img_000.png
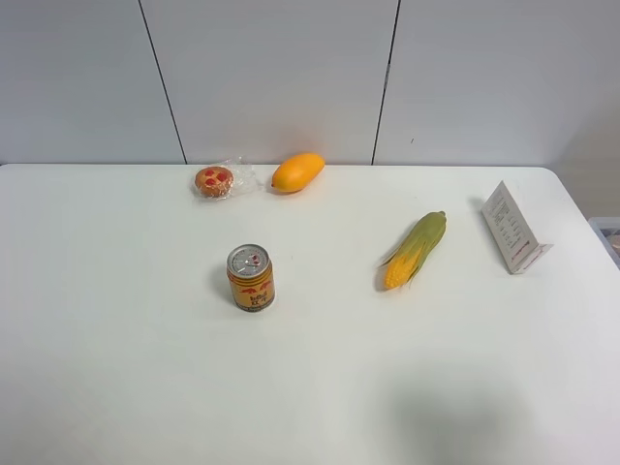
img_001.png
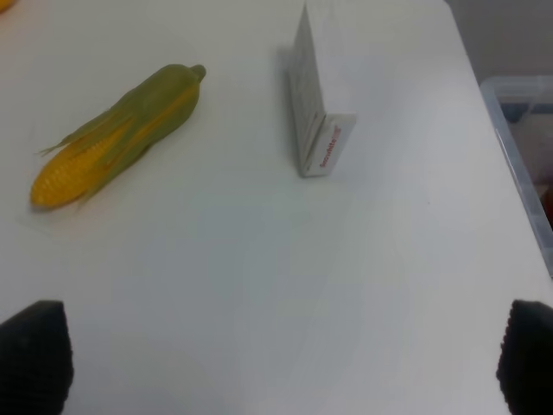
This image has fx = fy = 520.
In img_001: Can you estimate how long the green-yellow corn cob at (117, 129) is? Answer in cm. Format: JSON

{"value_cm": 19.5}

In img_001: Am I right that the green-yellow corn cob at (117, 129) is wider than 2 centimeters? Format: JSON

{"value": true}

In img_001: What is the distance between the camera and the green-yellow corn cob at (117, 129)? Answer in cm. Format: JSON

{"value_cm": 44.4}

